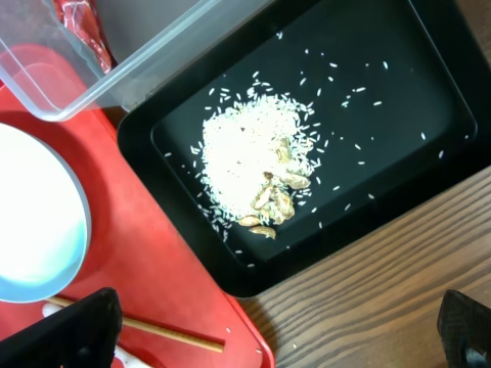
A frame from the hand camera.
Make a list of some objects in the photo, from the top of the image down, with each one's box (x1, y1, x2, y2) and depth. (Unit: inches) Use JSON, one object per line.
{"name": "white rice pile", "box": [199, 90, 317, 228], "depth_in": 11.6}
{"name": "wooden stick", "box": [46, 296, 224, 353], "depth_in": 13.9}

